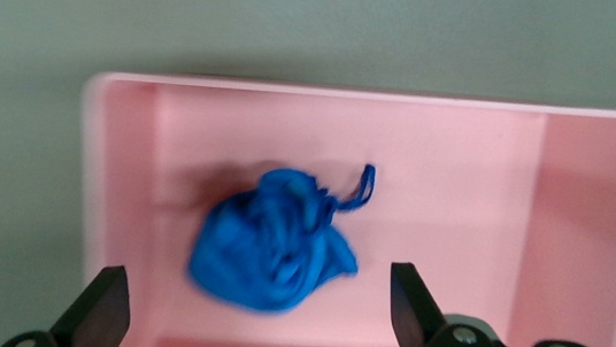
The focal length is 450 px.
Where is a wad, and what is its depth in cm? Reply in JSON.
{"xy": [269, 240], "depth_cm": 31.3}
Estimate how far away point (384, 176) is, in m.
0.346
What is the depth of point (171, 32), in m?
0.324
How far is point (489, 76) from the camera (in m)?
0.333
